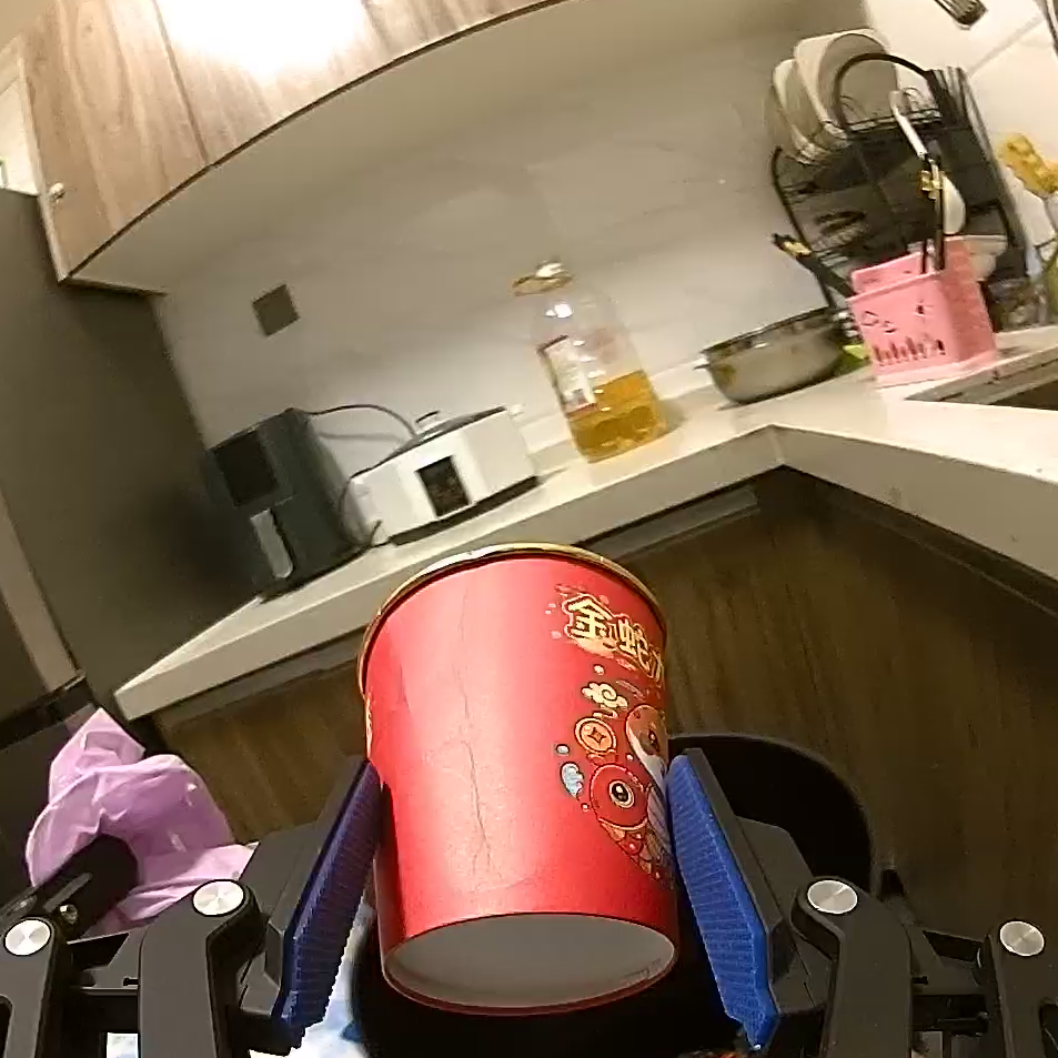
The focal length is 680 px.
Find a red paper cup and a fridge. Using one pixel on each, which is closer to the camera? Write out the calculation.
Red paper cup: pixel (510, 674), depth ≈ 12.2 cm
Fridge: pixel (17, 534), depth ≈ 77.7 cm
Compare the depths: 12.2 < 77.7
Answer: red paper cup
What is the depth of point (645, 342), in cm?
120.5
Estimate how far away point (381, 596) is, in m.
0.806
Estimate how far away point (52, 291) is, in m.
0.925
